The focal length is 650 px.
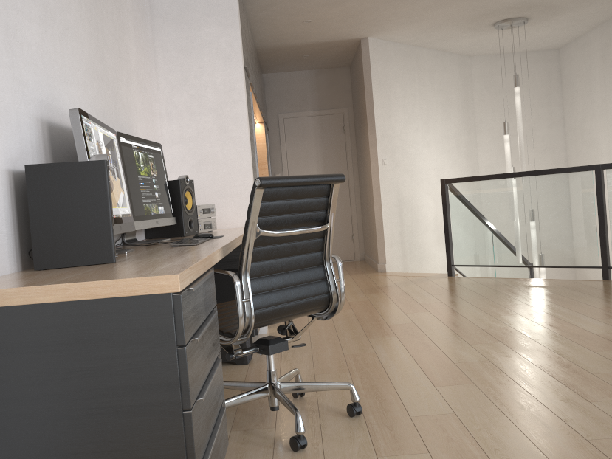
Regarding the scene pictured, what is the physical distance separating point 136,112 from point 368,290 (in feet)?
10.4

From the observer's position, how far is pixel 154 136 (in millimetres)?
4261

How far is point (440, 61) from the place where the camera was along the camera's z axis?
8514 millimetres

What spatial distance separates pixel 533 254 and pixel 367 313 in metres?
2.05

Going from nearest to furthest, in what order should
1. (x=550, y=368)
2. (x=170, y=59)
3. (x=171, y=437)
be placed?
(x=171, y=437) → (x=550, y=368) → (x=170, y=59)

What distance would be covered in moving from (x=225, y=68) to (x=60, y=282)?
10.4 feet

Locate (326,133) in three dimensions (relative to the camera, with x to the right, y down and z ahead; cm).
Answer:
(29, -134, 907)

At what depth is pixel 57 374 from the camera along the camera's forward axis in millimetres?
1526

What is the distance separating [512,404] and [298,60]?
6.44 metres

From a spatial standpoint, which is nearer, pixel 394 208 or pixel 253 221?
pixel 253 221

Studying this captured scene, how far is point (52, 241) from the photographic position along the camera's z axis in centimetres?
200

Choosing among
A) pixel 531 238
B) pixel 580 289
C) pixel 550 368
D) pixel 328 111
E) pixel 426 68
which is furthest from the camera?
pixel 328 111

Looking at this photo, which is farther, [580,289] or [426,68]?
[426,68]

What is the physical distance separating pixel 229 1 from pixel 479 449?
338cm

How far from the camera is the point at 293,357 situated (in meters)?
3.79

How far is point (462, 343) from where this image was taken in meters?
3.81

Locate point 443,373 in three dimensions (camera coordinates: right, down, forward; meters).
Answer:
(0.67, 0.70, 3.22)

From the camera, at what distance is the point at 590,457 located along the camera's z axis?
214cm

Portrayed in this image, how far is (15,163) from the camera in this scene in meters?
2.06

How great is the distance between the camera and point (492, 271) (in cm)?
738

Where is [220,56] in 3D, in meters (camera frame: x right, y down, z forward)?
(-0.59, -1.19, 4.47)

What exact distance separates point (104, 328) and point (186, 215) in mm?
2260

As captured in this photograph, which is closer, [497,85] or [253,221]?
[253,221]
